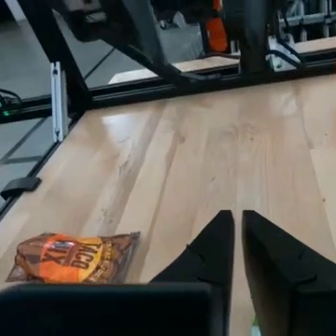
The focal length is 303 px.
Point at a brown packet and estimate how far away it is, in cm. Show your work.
Position in the image: (75, 257)
Opposite edges: (14, 257), (131, 257)
Span in pixels = 131 − 14 = 117 px
Real span ≈ 12.1 cm
Distance = focal length × real span ÷ span in pixels = 303 × 12.1 ÷ 117 = 31.3 cm
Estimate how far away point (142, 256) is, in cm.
31.6
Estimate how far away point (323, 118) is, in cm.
43.9
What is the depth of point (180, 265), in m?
0.065
